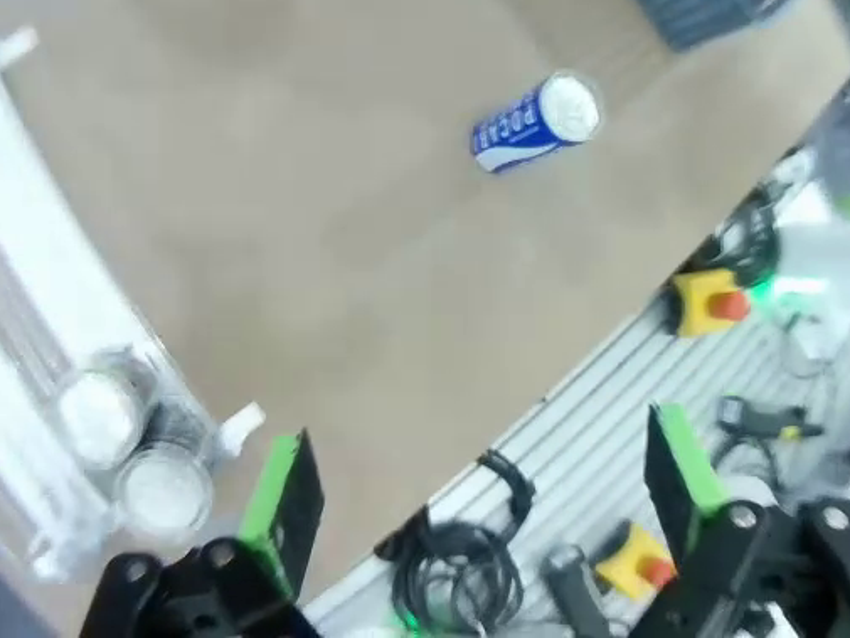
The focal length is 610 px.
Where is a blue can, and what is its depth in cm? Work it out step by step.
Location: (537, 120)
Edges: (517, 100), (551, 152)
Size in the image = sqrt((551 - 517)^2 + (152 - 100)^2) = 62 px
Real size ≈ 4.7 cm
Distance from the camera = focal length * real size / size in the image = 610 * 4.7 / 62 = 46.2 cm
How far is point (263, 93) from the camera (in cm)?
45.9
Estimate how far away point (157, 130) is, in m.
0.43
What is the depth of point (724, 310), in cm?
70.2
